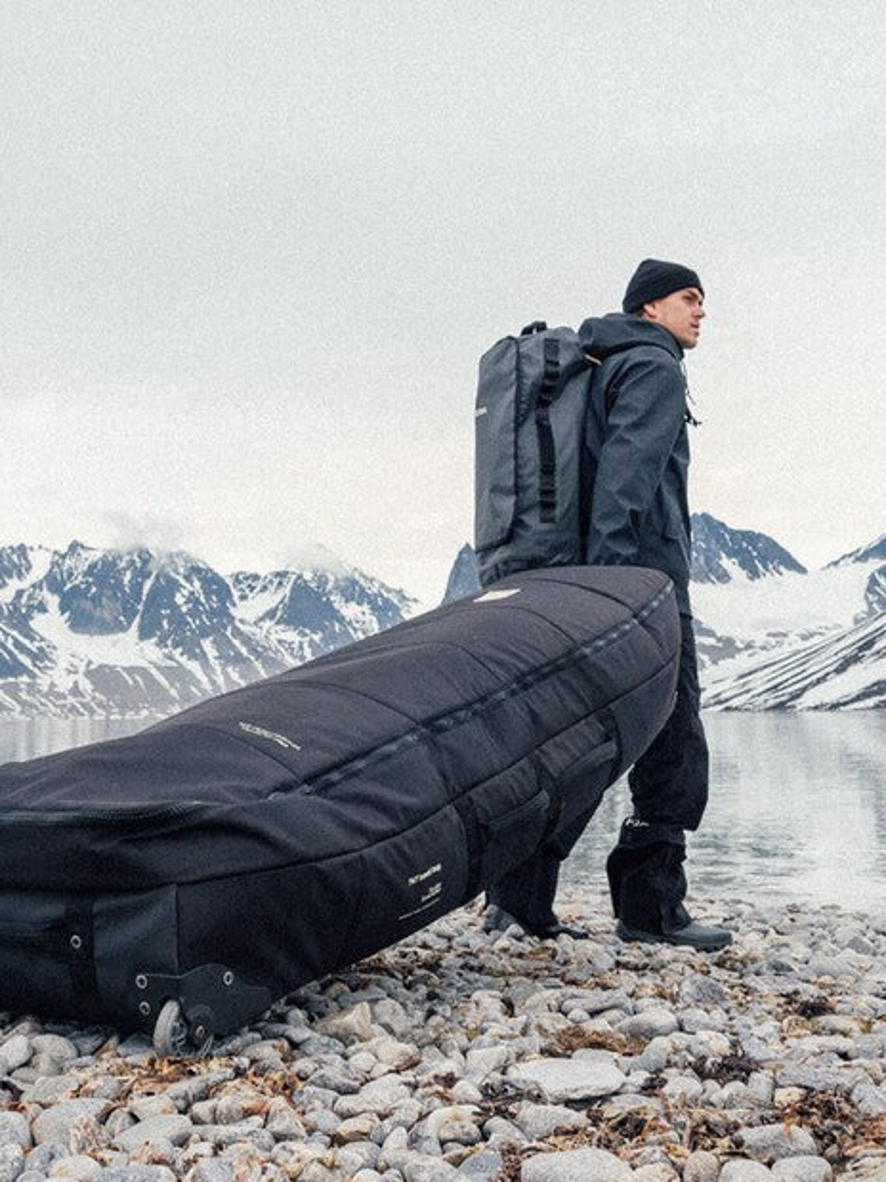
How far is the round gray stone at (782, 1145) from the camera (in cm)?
301.6
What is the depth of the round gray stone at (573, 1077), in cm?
352.7
